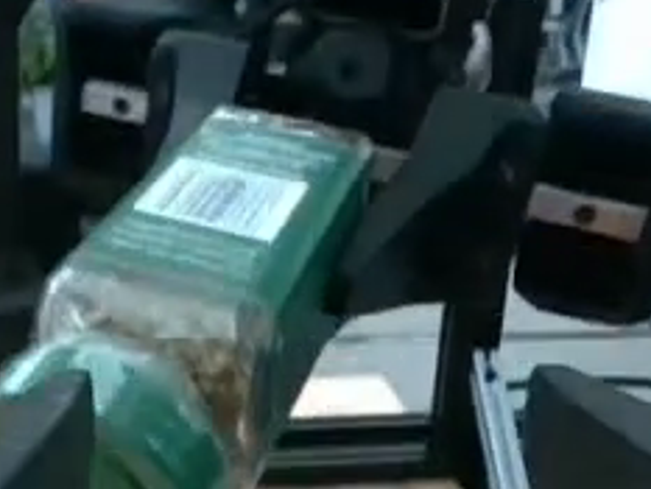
Operator: Length of the straight line joining the spot at (624, 196) and the spot at (632, 34), in m?
Robot: 4.490 metres
Operator: What distance separates the spot at (624, 196) from the camera, in m?
Robot: 0.245 metres
Operator: Which is closer to the camera if you compare the spot at (241, 364) and the spot at (632, 34)?
Robot: the spot at (241, 364)
Operator: From this vantage point, how far off is the spot at (233, 328), in m?
Robot: 0.143 metres
Operator: What depth does the camera see the spot at (549, 440) at, in m?
Robot: 0.104 metres
Operator: how far is the spot at (241, 364) from the spot at (233, 328) in real life
(Unit: m)
Robot: 0.006 metres
Operator: How far does the spot at (465, 23) lie from the point of view of this shot, in m?
Robot: 0.262 metres
